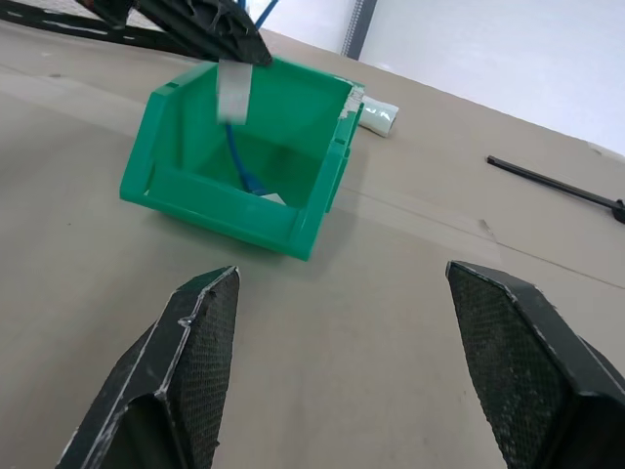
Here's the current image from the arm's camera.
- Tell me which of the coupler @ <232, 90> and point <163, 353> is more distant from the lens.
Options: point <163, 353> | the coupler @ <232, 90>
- the coupler @ <232, 90>
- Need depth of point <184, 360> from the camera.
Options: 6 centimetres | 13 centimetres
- 6 centimetres
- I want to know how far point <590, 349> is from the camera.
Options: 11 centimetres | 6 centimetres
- 6 centimetres
